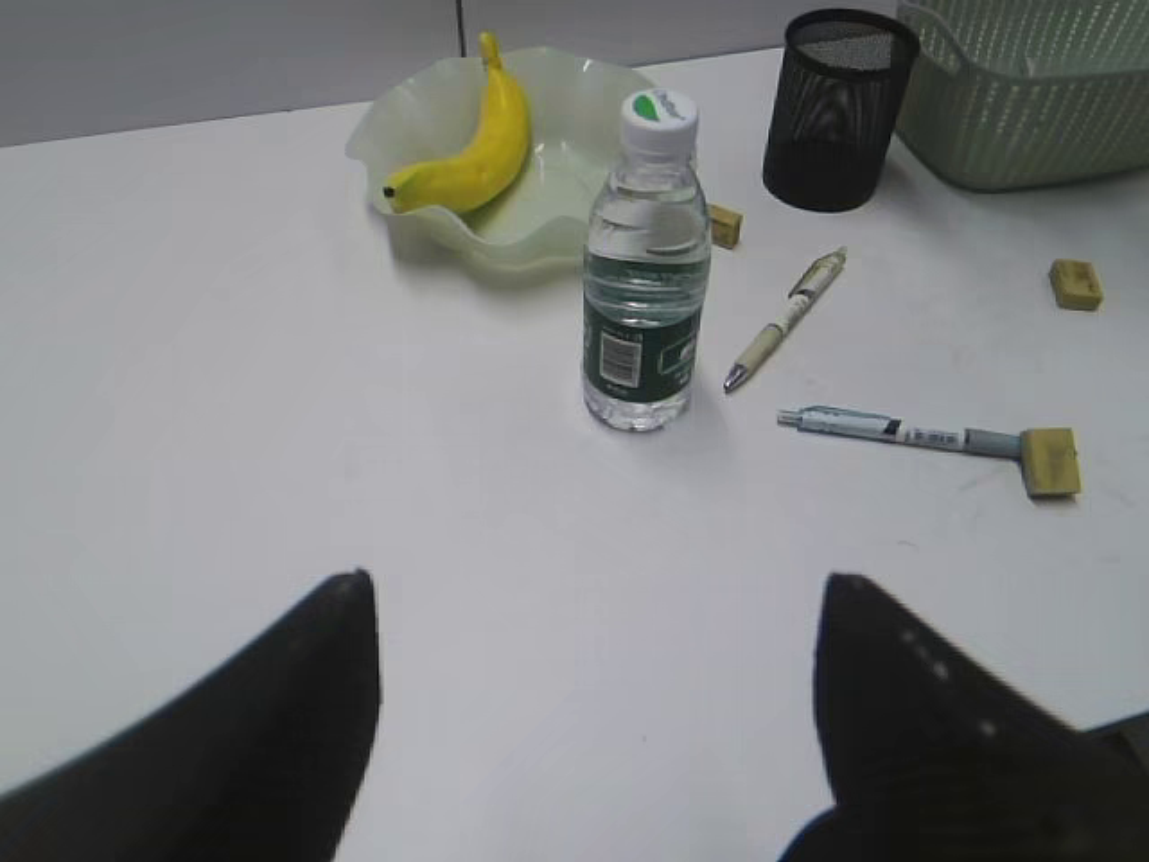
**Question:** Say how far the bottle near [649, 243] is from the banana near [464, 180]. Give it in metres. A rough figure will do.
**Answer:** Approx. 0.21 metres

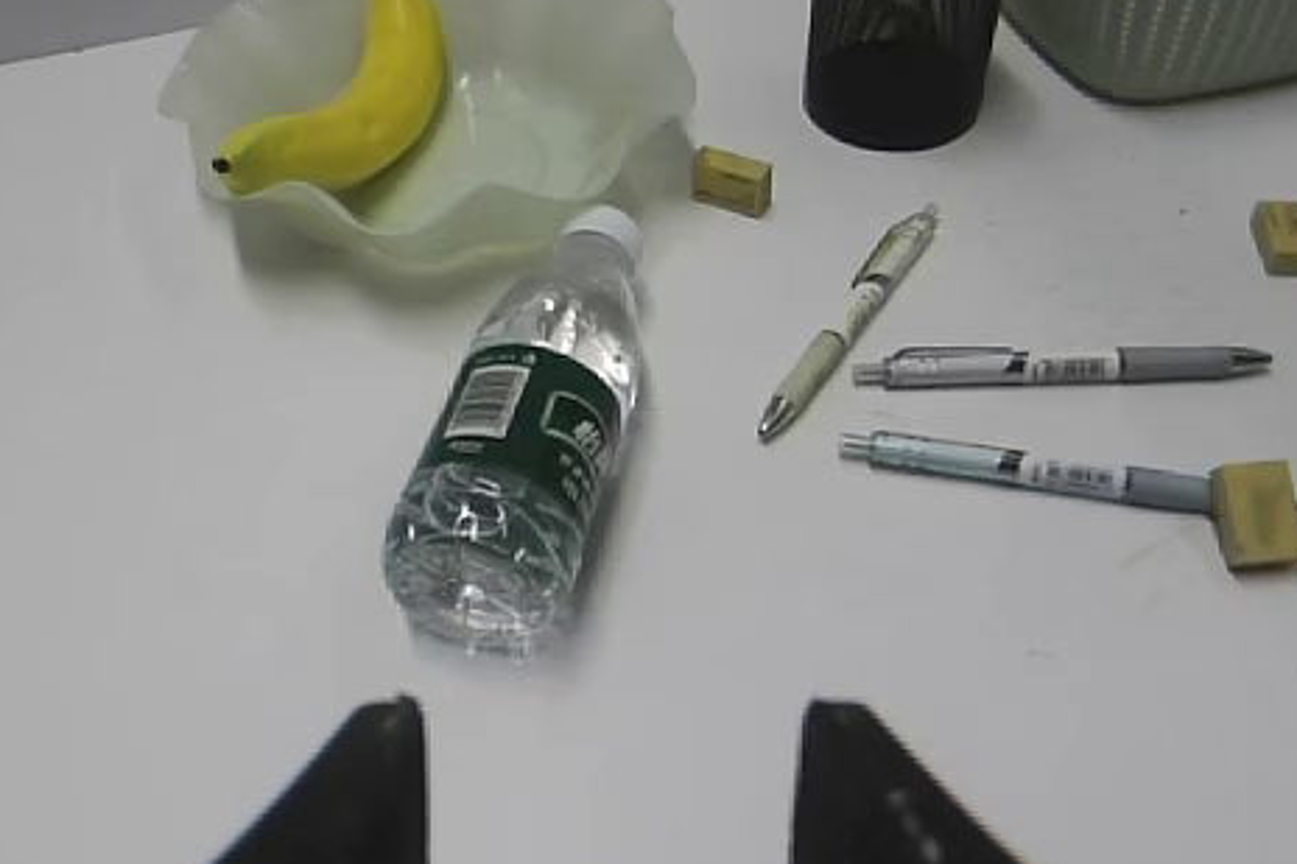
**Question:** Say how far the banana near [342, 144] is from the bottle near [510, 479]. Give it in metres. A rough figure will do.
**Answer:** Approx. 0.21 metres

